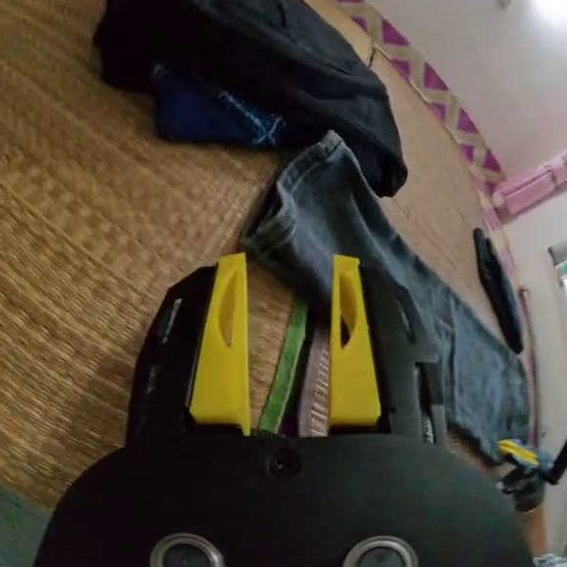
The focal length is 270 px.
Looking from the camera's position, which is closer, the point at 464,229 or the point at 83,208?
the point at 83,208

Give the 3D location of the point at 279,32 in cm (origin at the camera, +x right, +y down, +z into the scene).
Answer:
(-0.9, -32.5, 26.3)

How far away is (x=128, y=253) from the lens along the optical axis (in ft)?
0.681

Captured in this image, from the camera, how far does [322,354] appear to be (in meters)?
0.289

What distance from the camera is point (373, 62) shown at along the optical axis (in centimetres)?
118.9

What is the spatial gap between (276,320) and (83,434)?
0.198m

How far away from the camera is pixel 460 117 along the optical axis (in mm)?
1930

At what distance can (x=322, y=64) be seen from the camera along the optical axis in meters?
0.305

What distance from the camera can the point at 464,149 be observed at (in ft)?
7.072

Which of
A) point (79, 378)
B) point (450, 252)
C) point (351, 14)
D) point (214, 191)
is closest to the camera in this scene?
point (79, 378)

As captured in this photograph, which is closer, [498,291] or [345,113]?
[345,113]

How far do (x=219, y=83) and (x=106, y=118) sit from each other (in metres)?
0.133

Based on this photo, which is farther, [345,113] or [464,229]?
[464,229]

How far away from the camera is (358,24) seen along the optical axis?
1.547 m

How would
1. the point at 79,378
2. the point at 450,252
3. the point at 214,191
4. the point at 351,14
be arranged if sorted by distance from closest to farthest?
1. the point at 79,378
2. the point at 214,191
3. the point at 450,252
4. the point at 351,14

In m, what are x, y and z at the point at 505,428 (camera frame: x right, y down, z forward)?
(0.722, 0.507, 0.660)

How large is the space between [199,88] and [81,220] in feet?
0.629

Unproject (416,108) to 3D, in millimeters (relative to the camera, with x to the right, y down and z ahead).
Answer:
(848, -1094, 1379)

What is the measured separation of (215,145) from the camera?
29.9 centimetres

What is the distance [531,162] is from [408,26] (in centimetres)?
184.3

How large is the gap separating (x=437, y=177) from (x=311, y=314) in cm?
101.4

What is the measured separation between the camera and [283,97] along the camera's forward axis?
284mm

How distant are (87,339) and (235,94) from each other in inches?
11.51
